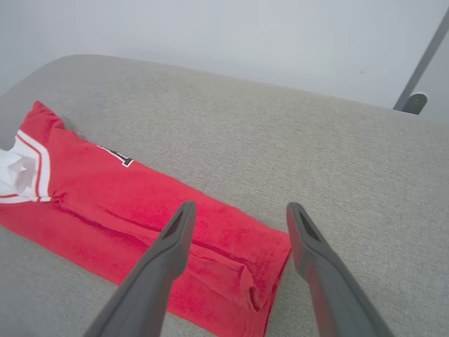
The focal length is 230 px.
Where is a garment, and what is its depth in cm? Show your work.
Pixel: (64, 191)
Opposite edges: (96, 274), (146, 166)
Apparent size = √((146 − 96)² + (274 − 166)²) = 119 px
Real size ≈ 13.7 cm
Depth = focal length × real size / apparent size = 230 × 13.7 / 119 = 26.5 cm
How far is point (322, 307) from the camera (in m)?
0.069
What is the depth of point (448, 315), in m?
0.205
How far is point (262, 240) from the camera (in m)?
0.232
